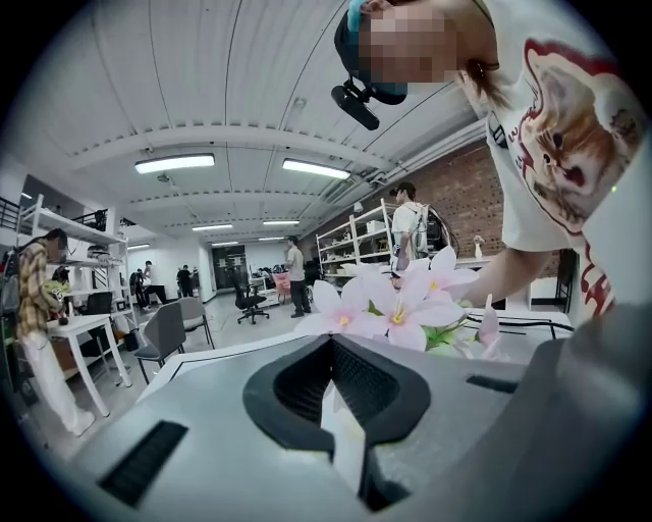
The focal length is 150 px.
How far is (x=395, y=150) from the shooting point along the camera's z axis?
2.477 metres

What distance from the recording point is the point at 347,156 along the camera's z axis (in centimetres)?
239.2

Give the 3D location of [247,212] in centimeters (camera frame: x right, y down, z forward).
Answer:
(-261.9, -150.6, 456.2)

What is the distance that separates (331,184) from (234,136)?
2521 mm

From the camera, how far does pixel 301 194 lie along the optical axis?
4.039m

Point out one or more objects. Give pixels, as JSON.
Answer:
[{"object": "flower pot", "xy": [397, 314]}]

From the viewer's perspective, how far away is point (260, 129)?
1653mm

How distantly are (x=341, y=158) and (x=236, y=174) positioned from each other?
83.68 inches

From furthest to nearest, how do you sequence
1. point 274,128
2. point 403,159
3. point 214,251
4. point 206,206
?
1. point 214,251
2. point 206,206
3. point 403,159
4. point 274,128

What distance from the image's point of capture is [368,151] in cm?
252.6

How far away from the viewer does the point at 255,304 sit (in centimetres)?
286.4

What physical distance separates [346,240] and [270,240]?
326.3 centimetres

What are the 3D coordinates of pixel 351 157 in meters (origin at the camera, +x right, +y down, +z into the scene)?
(0.428, -1.795, 2.424)

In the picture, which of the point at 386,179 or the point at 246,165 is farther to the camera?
the point at 386,179

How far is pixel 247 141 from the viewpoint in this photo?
168.6 centimetres

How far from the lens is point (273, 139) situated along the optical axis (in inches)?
69.83

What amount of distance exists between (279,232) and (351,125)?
4.658m

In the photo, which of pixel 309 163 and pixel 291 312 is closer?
pixel 309 163
